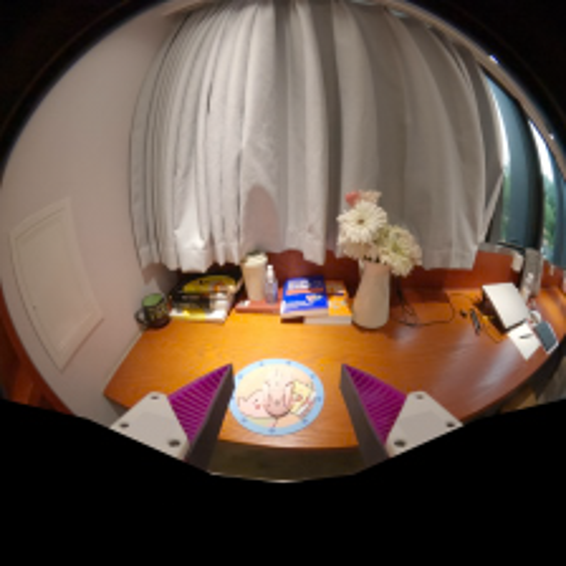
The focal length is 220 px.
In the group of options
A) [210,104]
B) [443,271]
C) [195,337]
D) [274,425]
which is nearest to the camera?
[274,425]

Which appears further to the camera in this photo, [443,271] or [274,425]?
[443,271]

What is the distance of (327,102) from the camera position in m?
0.479

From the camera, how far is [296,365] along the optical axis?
1.741ft

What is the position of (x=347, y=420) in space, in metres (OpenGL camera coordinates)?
(0.133, -0.289, -0.381)

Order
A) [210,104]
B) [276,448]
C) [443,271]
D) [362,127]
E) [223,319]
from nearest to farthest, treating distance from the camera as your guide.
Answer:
[276,448] → [210,104] → [362,127] → [223,319] → [443,271]

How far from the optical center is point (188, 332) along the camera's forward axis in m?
0.656

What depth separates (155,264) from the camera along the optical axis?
28.63 inches

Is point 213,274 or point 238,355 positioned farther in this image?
point 213,274

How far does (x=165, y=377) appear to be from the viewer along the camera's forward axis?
0.487 m

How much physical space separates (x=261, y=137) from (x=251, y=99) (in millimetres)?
122

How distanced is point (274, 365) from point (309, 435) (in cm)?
21.3

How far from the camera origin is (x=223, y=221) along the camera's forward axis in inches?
23.23

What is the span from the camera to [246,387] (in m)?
0.473

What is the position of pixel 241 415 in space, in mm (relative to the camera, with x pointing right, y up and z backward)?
(-90, -285, -404)

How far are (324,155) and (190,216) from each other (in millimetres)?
403

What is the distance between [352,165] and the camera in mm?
534

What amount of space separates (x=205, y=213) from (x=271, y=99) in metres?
0.388

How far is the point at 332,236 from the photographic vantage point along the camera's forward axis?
656mm

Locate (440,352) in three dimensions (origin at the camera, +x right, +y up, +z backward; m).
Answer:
(0.465, -0.207, -0.504)

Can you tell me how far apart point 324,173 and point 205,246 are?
0.378 meters

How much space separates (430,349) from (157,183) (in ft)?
3.105
